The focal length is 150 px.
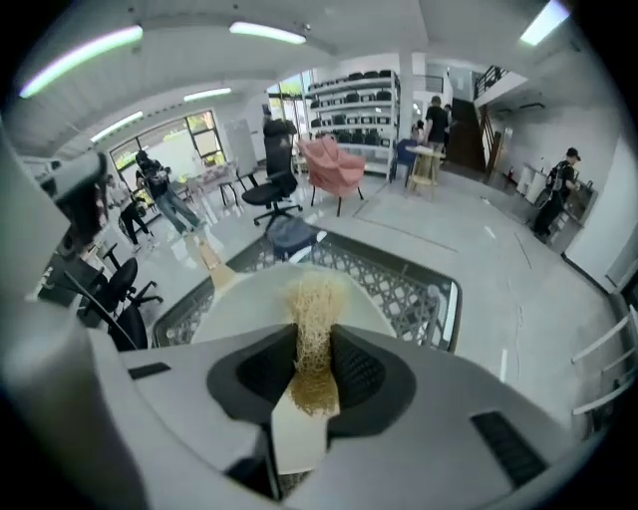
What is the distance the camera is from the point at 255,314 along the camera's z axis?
0.290m

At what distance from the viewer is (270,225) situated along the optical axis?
1723 mm

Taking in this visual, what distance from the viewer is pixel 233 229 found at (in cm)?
200.7

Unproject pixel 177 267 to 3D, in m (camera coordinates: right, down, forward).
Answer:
(-1.833, 0.198, 1.578)

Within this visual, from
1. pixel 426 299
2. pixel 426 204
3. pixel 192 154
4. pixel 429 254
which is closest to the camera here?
pixel 426 299

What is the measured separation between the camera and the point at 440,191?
2261 millimetres

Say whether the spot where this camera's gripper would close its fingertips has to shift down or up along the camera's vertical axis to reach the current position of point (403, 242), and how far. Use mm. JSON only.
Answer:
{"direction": "up", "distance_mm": 153}

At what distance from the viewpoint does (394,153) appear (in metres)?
2.511

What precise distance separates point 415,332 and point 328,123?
12.785ft

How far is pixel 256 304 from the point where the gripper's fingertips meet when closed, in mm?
224

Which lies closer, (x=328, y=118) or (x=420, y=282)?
(x=420, y=282)

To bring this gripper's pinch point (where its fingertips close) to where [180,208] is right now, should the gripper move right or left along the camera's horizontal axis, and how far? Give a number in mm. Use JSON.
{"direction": "left", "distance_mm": 2206}

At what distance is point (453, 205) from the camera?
6.138ft

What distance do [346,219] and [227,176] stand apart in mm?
2042

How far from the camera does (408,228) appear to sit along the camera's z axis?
1.559 metres

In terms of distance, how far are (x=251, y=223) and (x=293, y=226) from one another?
1.771 meters

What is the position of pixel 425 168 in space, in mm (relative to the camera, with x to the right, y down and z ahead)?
(2048, -1584, 2284)

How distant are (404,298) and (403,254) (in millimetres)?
1134

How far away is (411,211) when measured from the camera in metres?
1.809

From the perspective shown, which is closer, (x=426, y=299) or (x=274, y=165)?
(x=426, y=299)

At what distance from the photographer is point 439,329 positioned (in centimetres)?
25.2

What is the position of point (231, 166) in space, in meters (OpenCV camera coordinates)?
(-1.374, -1.387, 2.067)

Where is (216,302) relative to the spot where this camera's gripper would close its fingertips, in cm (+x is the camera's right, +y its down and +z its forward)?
(-17.9, 4.0, 13.7)

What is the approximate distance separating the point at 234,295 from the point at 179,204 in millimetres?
2745

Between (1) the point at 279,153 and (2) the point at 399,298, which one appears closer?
(2) the point at 399,298

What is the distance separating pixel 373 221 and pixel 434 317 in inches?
62.27

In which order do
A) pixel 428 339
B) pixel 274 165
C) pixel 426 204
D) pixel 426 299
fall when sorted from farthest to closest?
1. pixel 426 204
2. pixel 274 165
3. pixel 426 299
4. pixel 428 339
